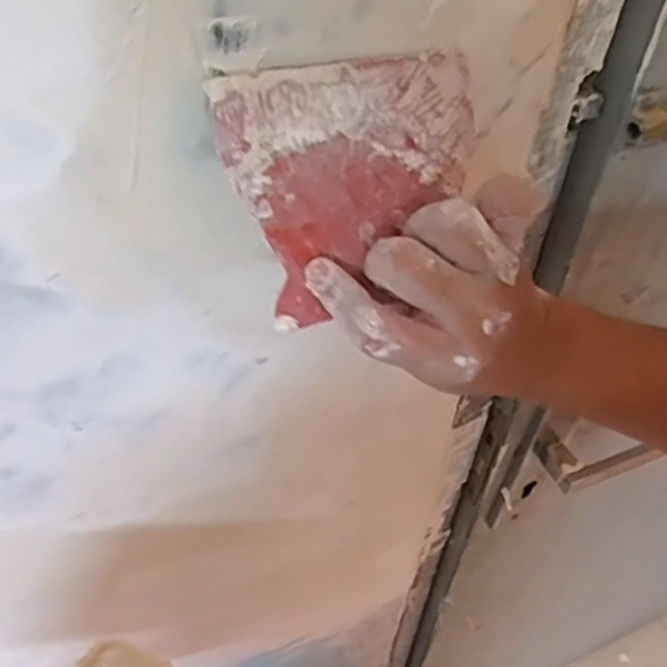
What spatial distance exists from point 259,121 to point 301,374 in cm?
20.4

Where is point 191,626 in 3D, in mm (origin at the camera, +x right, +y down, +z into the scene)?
(-129, 267, 648)

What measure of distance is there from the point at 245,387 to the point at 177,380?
4.8 cm

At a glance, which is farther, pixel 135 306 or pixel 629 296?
pixel 629 296

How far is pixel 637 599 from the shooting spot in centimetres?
162.2

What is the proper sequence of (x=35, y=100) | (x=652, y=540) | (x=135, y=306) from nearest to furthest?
(x=35, y=100)
(x=135, y=306)
(x=652, y=540)

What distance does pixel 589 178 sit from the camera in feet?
1.397

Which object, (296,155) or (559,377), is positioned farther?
(559,377)

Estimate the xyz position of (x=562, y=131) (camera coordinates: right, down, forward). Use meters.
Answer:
(0.129, -0.114, 0.402)

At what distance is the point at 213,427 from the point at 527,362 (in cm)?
21.2

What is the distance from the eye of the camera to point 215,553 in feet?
1.946

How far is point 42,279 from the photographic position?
330 millimetres

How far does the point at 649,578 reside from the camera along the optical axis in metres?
1.606

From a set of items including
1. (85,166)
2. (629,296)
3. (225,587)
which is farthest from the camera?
(225,587)

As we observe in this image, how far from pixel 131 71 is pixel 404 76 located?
0.389 ft

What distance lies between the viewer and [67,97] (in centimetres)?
27.7

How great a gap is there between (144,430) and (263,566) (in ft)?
0.848

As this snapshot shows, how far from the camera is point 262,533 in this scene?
1.988 feet

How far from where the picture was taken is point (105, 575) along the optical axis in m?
0.536

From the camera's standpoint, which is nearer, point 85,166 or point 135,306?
point 85,166

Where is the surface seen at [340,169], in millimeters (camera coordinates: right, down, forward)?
(3, -72, 314)

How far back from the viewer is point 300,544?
646 millimetres

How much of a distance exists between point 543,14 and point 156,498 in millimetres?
385
